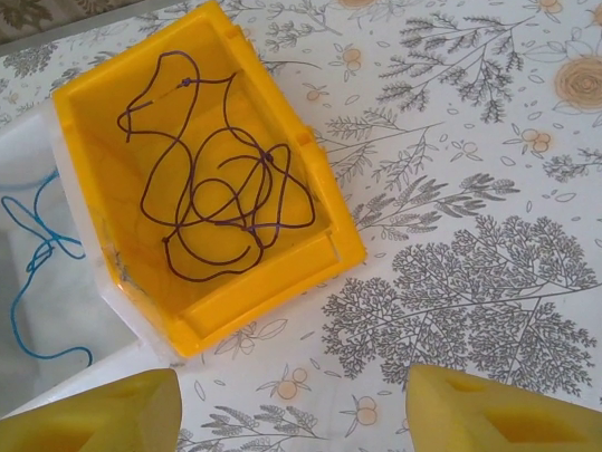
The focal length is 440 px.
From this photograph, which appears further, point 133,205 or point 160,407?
point 133,205

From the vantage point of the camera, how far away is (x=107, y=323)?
29.3 centimetres

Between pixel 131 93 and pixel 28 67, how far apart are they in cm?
19.7

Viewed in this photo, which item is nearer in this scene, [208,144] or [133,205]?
[133,205]

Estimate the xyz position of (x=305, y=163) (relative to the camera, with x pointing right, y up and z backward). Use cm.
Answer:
(0.2, 3.1, -21.9)

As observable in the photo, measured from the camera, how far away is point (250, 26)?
0.355 meters

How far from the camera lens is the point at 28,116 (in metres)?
0.266

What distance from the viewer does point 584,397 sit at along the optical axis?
0.744ft

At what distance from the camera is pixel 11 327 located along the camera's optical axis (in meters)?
0.293

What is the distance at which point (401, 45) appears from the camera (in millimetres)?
319

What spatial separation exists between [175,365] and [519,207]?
222mm

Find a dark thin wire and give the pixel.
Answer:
[220, 223]

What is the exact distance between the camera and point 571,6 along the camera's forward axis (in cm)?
30.0

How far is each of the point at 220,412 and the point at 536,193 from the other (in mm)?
232

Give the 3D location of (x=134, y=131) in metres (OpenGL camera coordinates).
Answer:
(-0.120, 0.068, -0.308)

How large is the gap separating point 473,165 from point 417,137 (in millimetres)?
40

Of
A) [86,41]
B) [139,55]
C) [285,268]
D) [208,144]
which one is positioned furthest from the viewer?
[86,41]

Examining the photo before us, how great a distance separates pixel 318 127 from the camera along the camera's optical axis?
31.1 cm
